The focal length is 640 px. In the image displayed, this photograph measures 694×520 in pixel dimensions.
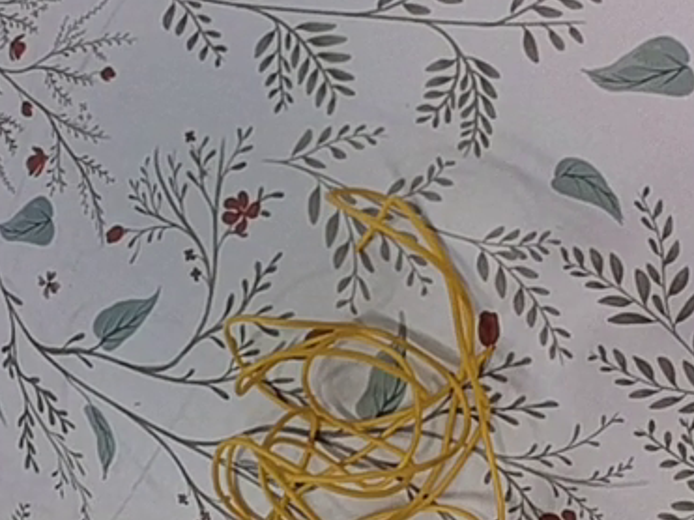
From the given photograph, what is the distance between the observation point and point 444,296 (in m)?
0.180

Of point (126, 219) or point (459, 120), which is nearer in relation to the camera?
point (459, 120)

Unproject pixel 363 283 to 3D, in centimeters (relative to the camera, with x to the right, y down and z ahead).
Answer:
(0.5, 0.7, 18.7)

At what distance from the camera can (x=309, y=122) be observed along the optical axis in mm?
195

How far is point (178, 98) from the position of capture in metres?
0.210

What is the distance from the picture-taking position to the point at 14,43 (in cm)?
23.9

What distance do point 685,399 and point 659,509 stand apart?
3.2 centimetres

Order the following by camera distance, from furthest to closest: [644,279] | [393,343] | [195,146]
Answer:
[195,146]
[393,343]
[644,279]

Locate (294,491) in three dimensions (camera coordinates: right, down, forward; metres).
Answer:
(-0.016, 0.073, 0.191)

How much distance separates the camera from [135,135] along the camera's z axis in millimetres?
215

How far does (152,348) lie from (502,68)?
0.145 metres

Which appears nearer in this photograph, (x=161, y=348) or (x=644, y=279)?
(x=644, y=279)

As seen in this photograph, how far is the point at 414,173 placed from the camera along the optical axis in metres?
0.184

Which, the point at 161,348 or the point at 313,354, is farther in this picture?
the point at 161,348

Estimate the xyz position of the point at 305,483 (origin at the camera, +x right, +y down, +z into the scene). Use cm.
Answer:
(-1.2, 6.9, 19.0)

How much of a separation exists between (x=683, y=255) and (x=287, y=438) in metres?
0.126

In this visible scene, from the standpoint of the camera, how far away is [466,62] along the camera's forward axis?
0.589 feet

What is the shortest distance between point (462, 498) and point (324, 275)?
0.256 ft

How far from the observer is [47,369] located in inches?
8.86

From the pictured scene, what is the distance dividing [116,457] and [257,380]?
0.225 ft

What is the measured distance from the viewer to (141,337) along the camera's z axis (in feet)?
0.694

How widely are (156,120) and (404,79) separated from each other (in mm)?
89

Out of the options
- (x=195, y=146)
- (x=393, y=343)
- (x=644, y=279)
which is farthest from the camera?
(x=195, y=146)
